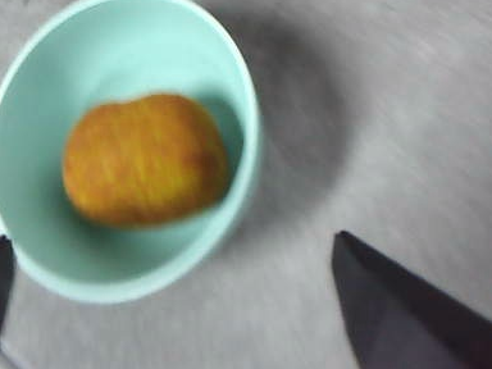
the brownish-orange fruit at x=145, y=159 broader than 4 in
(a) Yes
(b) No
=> (b)
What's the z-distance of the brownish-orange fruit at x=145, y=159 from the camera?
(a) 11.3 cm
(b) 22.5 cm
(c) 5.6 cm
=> (b)
